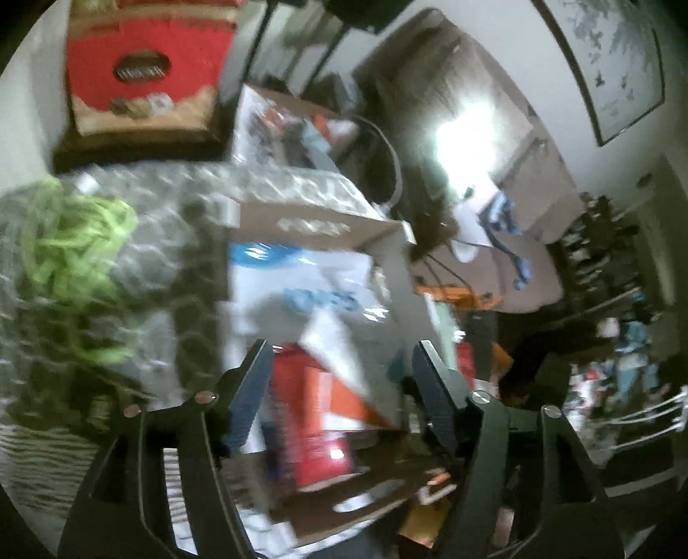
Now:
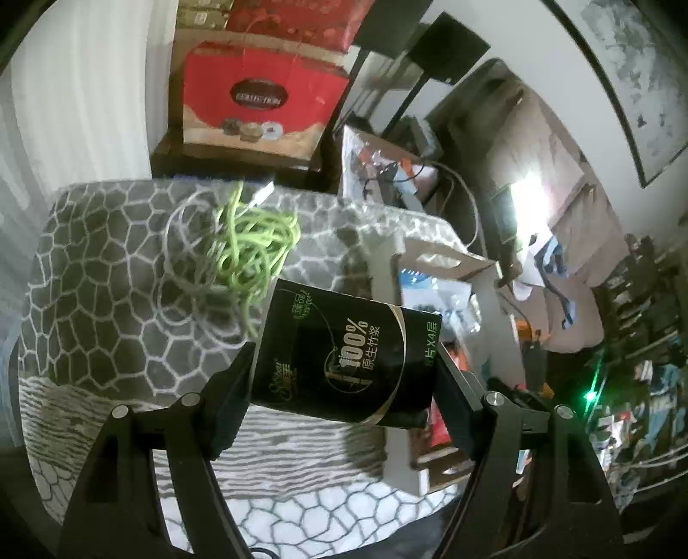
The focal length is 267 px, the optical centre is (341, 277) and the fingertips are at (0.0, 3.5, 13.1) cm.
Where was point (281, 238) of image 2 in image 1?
[101, 230]
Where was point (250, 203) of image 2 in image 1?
[73, 195]
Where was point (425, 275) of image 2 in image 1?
[293, 248]
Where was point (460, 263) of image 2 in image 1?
[349, 228]
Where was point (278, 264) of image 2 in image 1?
[103, 261]
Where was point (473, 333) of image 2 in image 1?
[374, 320]
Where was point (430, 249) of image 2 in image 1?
[293, 214]
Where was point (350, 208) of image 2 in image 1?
[203, 174]
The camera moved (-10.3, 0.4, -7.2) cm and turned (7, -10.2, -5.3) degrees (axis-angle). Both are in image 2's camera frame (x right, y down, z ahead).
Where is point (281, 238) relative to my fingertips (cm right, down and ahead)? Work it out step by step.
Same point in image 1: (101, 230)
Lens distortion: too large to triangulate
Depth ≈ 25.1 cm
Right of the camera ≈ -5.8 cm
Down from the camera ≈ -3.8 cm
From the fingertips = (right, down, depth) - fingertips = (-5.8, -3.8, 25.1) - (0.0, 3.5, 13.1) = (-5.8, -7.3, 12.0) cm
Between the fingers? no
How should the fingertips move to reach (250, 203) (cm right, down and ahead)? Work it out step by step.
Same point in image 1: (73, 195)
Lens distortion: too large to triangulate
Depth ≈ 25.3 cm
Right of the camera ≈ -9.2 cm
Down from the camera ≈ -7.6 cm
From the fingertips = (right, down, depth) - fingertips = (-9.2, -7.6, 25.3) - (0.0, 3.5, 13.1) = (-9.2, -11.1, 12.2) cm
Between the fingers? no
